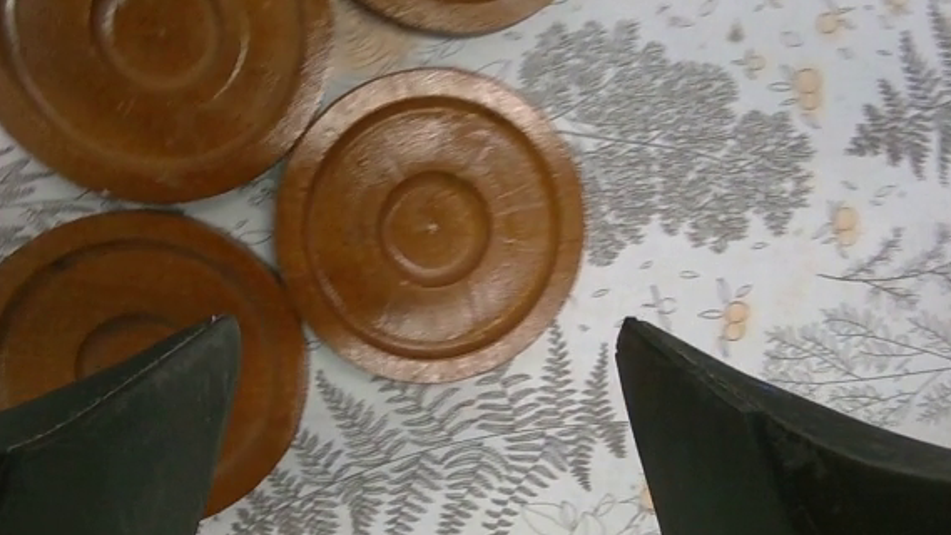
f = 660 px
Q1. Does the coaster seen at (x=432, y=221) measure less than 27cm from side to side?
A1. Yes

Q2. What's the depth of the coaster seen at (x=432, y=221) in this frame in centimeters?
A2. 23

